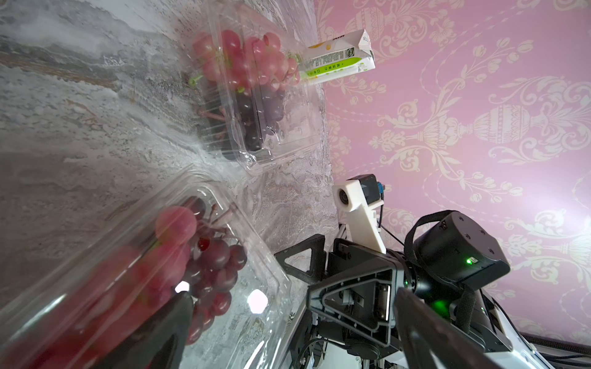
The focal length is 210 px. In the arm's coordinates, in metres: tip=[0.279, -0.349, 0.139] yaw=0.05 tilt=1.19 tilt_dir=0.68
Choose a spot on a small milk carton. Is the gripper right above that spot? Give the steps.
Small milk carton: at (339, 61)
Where the gripper would land: (138, 264)
Offset right in the picture ~ 0.211 m
Offset up in the picture ~ 0.247 m
Picture right, in the arm's axes = (cos(yaw), sin(yaw)) = (cos(0.05), sin(0.05)) = (0.999, 0.050)
Picture up, in the arm's axes = (-sin(yaw), cos(yaw)) = (-0.050, 0.999)
Move = offset right * picture right + offset up * picture up = 0.211 * (0.999, 0.050) + 0.247 * (-0.050, 0.999) = (0.198, 0.257) m
New position = tip + move = (0.279, -0.349) + (0.198, 0.257) = (0.477, -0.092) m
Distance to move = sqrt(0.198**2 + 0.257**2) = 0.324 m
Lined up (within 0.02 m)? 0.324 >= 0.02, so no
